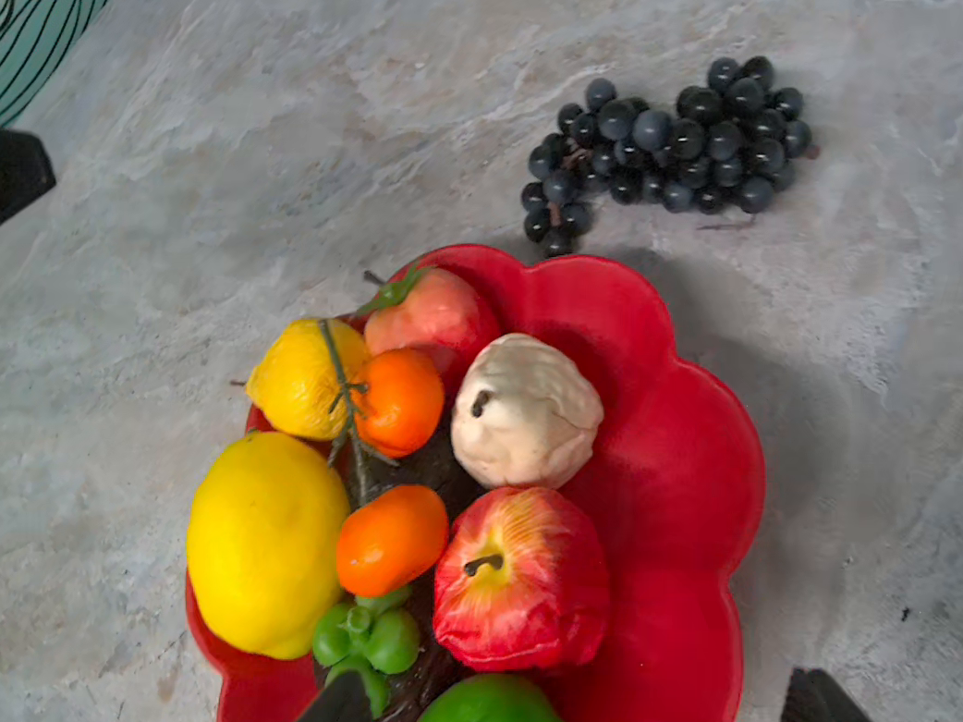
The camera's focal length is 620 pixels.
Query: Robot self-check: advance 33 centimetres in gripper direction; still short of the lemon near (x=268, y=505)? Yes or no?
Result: No
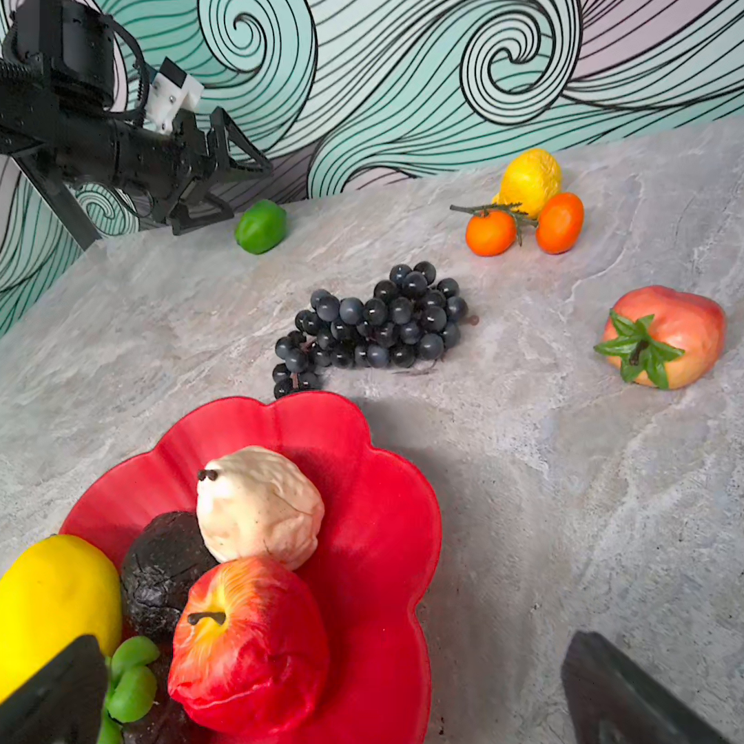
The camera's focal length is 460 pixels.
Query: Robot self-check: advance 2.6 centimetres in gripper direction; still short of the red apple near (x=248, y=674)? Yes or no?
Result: Yes
